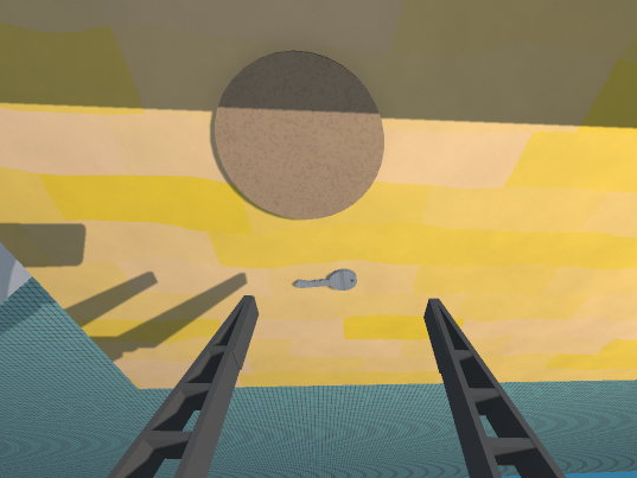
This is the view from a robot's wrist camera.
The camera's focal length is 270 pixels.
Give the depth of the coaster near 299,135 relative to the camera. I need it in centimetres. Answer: 14.9 cm
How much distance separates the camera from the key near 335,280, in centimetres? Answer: 22.1 cm
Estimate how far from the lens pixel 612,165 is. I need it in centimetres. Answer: 15.5 cm
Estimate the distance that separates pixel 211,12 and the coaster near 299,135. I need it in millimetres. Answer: 61 mm
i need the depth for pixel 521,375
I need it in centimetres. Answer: 32.8 cm
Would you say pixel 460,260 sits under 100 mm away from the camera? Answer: nope
